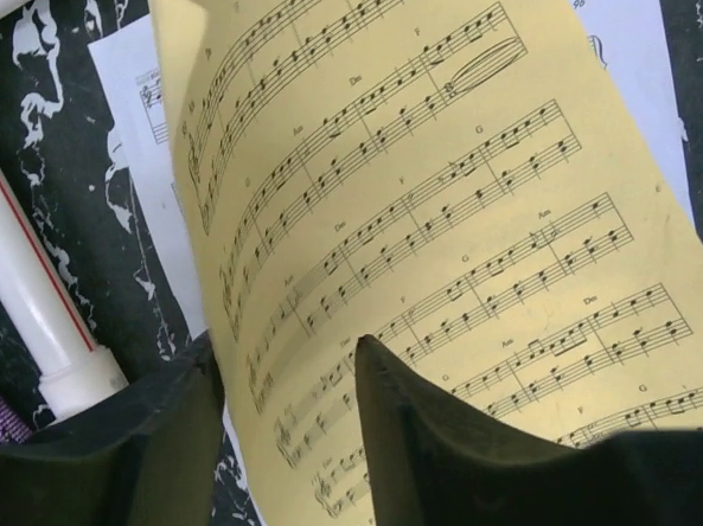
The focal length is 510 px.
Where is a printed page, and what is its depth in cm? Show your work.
Pixel: (426, 194)
Edge pixels: (203, 294), (662, 175)
Span in the image = √((662 − 203)² + (294 − 175)²) = 474 px
Real span ≈ 18.8 cm
Distance = focal length × real span / span in the image = 510 × 18.8 / 474 = 20.2 cm
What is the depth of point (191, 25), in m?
0.20
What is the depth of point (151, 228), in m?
0.23
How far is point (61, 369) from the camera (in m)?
0.22
